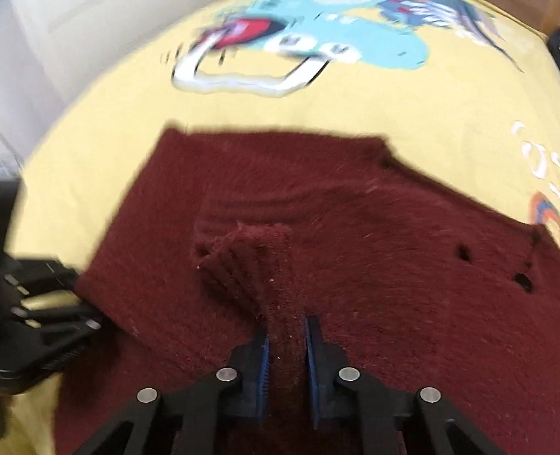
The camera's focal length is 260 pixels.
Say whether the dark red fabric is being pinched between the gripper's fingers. Yes, it is.
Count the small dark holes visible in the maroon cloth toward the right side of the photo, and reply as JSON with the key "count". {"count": 2}
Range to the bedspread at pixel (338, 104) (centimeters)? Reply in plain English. Looks like 25.1 cm.
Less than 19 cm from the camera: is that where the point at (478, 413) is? yep
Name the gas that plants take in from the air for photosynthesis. Carbon dioxide
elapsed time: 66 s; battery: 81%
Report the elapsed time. 66 s
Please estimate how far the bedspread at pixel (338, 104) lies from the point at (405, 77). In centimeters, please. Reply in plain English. Straight line: 13.5 cm.
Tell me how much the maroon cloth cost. Can't tell from the photo.
